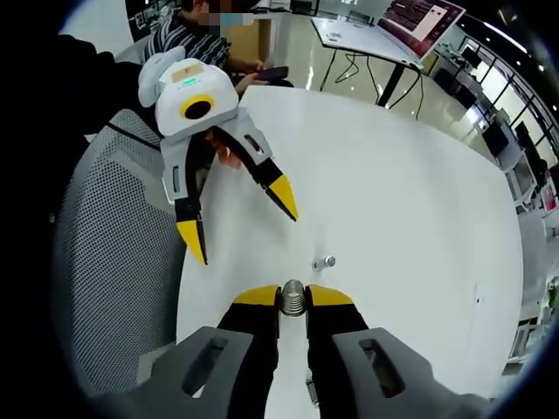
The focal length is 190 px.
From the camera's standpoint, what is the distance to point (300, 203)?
0.867 ft

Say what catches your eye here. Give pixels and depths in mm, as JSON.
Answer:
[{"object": "spring", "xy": [294, 299], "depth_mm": 104}]

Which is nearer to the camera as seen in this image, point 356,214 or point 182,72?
point 182,72

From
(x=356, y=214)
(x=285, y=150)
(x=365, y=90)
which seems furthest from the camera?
(x=365, y=90)

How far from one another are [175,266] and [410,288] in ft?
1.181

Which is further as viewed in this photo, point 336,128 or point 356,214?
point 336,128

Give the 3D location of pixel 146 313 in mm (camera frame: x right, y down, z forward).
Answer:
(-188, 144, 163)

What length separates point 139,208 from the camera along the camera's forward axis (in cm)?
17.5

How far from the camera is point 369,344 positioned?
4.9 cm

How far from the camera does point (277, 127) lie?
32.4 cm

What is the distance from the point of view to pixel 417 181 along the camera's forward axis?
0.984 feet

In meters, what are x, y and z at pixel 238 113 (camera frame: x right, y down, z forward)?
(-0.049, -0.095, 0.169)

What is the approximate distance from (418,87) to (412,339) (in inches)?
140.27

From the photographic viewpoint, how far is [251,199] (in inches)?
10.35

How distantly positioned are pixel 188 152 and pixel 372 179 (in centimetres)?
27.8

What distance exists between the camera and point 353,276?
0.226 metres

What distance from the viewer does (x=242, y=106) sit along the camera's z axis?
1.142 feet

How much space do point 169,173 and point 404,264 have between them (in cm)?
33.1
